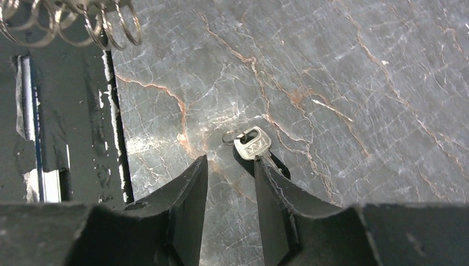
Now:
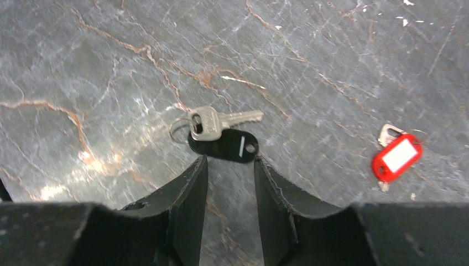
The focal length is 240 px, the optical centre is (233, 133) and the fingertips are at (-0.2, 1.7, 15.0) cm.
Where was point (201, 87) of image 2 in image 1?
[291, 105]
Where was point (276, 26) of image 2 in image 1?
[382, 61]
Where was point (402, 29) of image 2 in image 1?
out of view
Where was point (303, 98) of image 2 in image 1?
[391, 141]
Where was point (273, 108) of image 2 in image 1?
[355, 142]
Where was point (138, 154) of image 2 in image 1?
[221, 149]
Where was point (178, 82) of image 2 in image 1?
[271, 95]
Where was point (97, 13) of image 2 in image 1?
[220, 22]
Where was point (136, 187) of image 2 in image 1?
[212, 176]
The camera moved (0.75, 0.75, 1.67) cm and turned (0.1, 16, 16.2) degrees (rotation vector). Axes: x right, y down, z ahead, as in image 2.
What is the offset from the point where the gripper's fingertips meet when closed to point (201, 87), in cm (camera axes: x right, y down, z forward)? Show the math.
Match in image 1: (291, 105)
Lens distortion: small
With the camera's turn undone = (291, 105) rotated by (-0.1, -16, -16.2) degrees = (214, 101)
Disparity in y = 101 − 87 = 14 px
Pixels from centre = 101 − 133 = -32 px
Depth = (focal length × move down − pixels from centre × move ahead) / disparity = (240 × 0.75 − (-32) × 1.67) / 14 = (180 − (-53.44)) / 14 = 233.44 / 14 = 16.7 cm
Right of the camera = (x − centre x) × depth / focal length = (201 − 233) × 16.7 / 240 = -2.2 cm
Down from the camera = (y − centre y) × depth / focal length = (87 − 133) × 16.7 / 240 = -3.2 cm
Offset = (right, down, depth) − fingertips = (-2.2, -3.2, 16.7) − (-0.2, 1.7, 15.0) = (-2.0, -4.9, 1.7) cm
Is that point where the fingertips would close? no
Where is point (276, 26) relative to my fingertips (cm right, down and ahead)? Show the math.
Match in image 1: (382, 61)
Lens distortion: small
With the camera's turn undone = (382, 61) rotated by (-0.1, -16, -16.2) degrees = (280, 43)
Disparity in y = 43 − 26 = 17 px
Pixels from centre = 43 − 133 = -90 px
Depth = (focal length × move down − pixels from centre × move ahead) / disparity = (240 × 0.75 − (-90) × 1.67) / 17 = (180 − (-150.3)) / 17 = 330.3 / 17 = 19.4 cm
Right of the camera = (x − centre x) × depth / focal length = (276 − 233) × 19.4 / 240 = 3.5 cm
Down from the camera = (y − centre y) × depth / focal length = (26 − 133) × 19.4 / 240 = -8.6 cm
Offset = (right, down, depth) − fingertips = (3.5, -8.6, 19.4) − (-0.2, 1.7, 15.0) = (3.7, -10.3, 4.4) cm
Is that point where the fingertips would close? no
